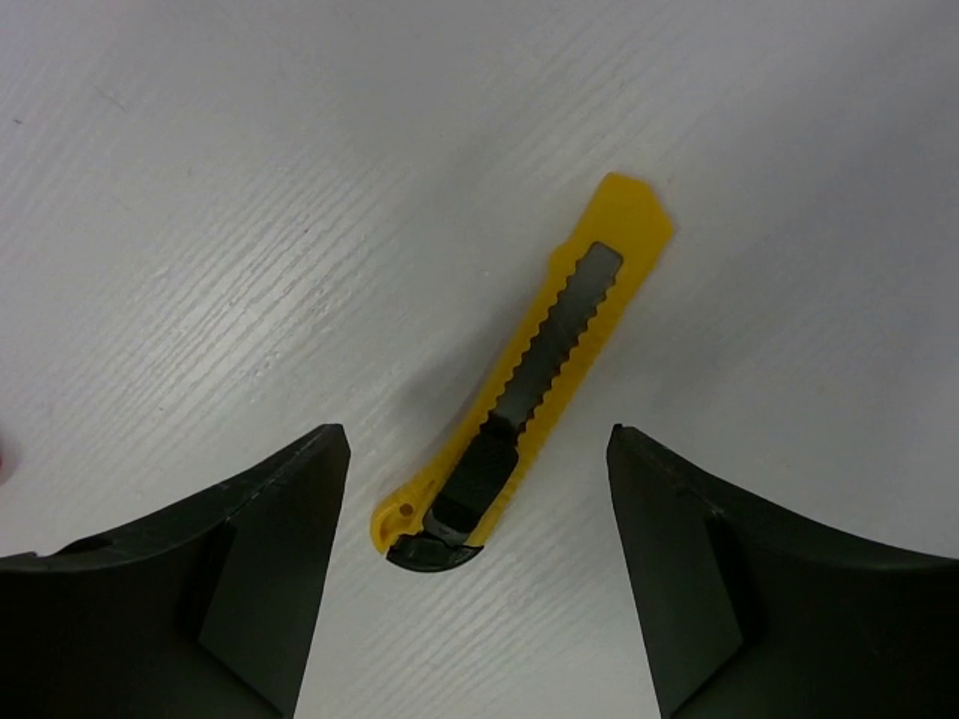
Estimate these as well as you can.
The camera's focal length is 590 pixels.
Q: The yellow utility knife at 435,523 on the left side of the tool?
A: Yes
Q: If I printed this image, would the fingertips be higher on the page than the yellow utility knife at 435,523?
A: Yes
